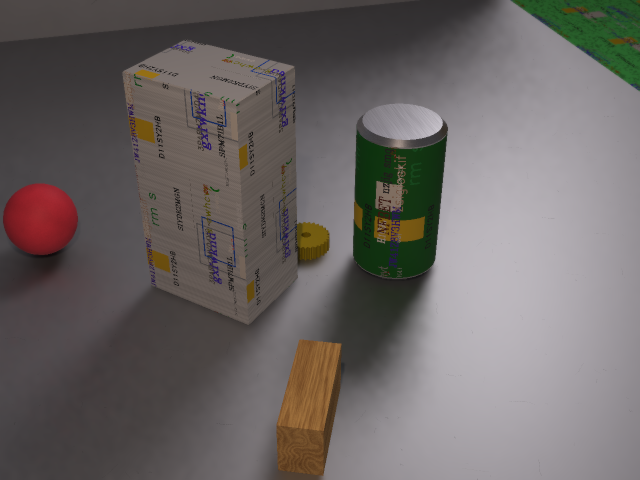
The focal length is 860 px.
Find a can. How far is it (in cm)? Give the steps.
Location: (398, 190)
Endpoints: (397, 279), (402, 104)
Apparent size = √((402 − 397)² + (279 − 104)²) = 175 px
Actual size ≈ 13.2 cm
Distance = focal length × actual size ÷ apparent size = 860 × 13.2 ÷ 175 = 64.9 cm
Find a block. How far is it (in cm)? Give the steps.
Location: (309, 408)
Endpoints: (295, 471), (320, 342)
Apparent size = √((320 − 295)² + (471 − 342)²) = 131 px
Actual size ≈ 8.2 cm
Distance = focal length × actual size ÷ apparent size = 860 × 8.2 ÷ 131 = 53.8 cm
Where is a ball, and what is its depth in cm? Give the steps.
Location: (40, 219)
Endpoints: (7, 202), (73, 235)
Apparent size = √((73 − 7)² + (235 − 202)²) = 74 px
Actual size ≈ 5.5 cm
Distance = focal length × actual size ÷ apparent size = 860 × 5.5 ÷ 74 = 63.9 cm
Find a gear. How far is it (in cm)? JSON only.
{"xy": [312, 240], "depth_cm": 69.3}
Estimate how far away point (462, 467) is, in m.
0.516
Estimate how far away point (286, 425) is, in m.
0.493
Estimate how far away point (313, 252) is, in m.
0.689
